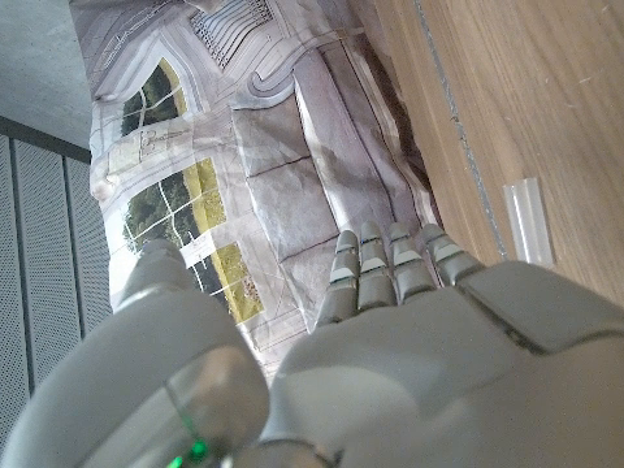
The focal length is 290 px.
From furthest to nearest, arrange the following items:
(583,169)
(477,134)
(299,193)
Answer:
1. (299,193)
2. (477,134)
3. (583,169)

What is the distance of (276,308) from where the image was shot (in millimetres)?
615

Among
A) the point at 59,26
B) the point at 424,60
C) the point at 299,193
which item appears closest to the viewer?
the point at 424,60

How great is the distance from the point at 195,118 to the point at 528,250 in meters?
0.756

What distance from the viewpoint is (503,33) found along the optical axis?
7.41 inches

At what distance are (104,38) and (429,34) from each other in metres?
0.915

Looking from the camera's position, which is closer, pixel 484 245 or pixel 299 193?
pixel 484 245

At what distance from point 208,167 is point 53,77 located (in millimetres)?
1027

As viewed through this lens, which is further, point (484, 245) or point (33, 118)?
point (33, 118)

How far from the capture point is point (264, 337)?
0.620m

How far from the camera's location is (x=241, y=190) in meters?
0.631

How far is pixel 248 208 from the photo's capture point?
24.29 inches

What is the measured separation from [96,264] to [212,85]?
113.5 centimetres

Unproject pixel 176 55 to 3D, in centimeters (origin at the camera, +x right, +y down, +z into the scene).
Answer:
(-34.1, -41.9, 79.2)

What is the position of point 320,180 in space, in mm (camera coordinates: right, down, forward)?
(21, -104, 611)

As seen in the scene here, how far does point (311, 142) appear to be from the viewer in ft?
2.150

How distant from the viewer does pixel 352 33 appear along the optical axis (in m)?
0.639

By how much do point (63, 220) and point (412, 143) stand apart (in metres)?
1.556

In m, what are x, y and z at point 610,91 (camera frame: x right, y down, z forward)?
(0.134, -0.059, 0.117)

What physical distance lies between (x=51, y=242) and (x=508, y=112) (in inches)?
66.46

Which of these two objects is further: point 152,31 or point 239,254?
point 152,31

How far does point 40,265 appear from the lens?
128.9cm

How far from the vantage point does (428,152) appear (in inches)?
19.93
